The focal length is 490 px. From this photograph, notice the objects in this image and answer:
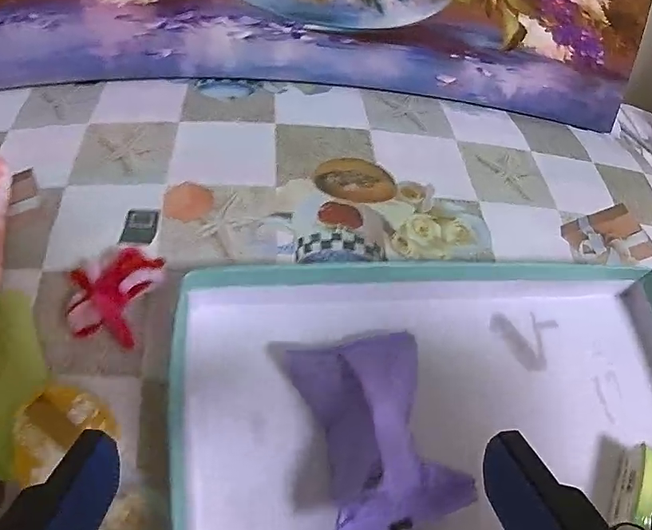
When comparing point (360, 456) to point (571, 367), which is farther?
point (571, 367)

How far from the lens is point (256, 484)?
195mm

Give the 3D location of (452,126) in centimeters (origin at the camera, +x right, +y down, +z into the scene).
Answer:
(9.9, -10.8, 36.1)

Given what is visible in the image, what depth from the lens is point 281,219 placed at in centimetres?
28.3

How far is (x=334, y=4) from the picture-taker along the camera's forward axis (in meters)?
0.326

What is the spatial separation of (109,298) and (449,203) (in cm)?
21.5

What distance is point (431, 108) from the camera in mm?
370

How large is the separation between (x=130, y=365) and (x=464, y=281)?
177mm

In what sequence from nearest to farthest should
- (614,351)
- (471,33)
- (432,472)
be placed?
(432,472)
(614,351)
(471,33)

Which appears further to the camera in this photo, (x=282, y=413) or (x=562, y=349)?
(x=562, y=349)

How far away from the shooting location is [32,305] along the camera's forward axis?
0.227 meters

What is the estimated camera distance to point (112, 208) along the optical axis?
0.886 ft

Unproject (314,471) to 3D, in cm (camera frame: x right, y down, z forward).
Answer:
(-0.4, 9.1, 20.2)

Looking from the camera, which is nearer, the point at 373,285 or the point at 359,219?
the point at 373,285

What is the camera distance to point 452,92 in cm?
37.9

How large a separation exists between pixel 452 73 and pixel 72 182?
0.296 m

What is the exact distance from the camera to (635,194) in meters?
0.362

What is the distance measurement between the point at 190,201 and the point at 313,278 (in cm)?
9.8

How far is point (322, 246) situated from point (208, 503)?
0.495ft

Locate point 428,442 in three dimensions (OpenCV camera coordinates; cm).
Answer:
(5.0, 8.3, 21.8)

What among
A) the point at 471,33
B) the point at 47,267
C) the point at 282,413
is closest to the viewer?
the point at 282,413

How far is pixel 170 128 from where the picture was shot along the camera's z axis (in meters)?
0.315

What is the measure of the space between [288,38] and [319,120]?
2.80 inches
